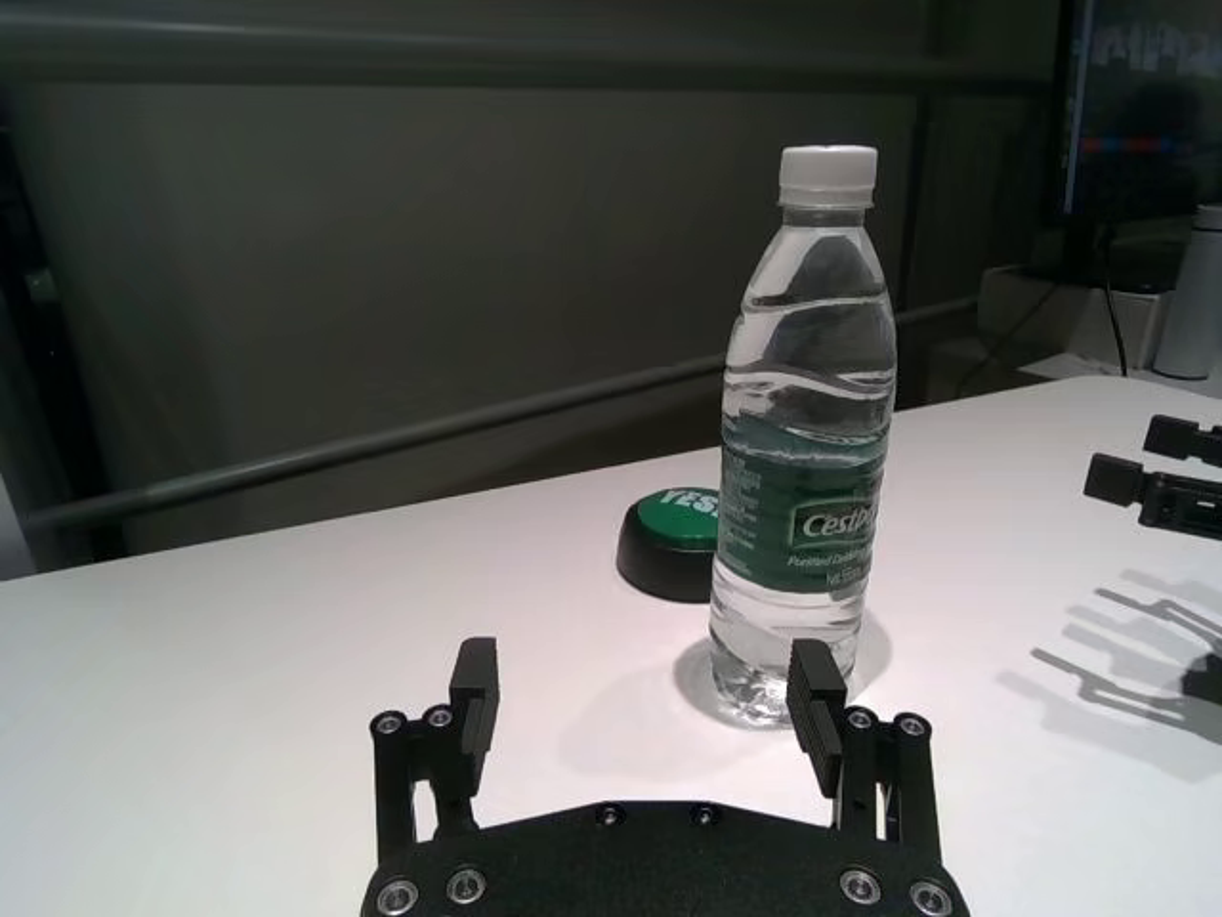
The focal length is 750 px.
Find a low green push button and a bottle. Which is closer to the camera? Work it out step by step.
Low green push button: pixel (669, 535), depth: about 40.9 cm
Bottle: pixel (808, 396), depth: about 27.5 cm
Compare the depths: 27.5 < 40.9
Answer: bottle
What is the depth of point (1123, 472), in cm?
30.6
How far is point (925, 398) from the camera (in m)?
1.175
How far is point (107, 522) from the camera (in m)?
0.662
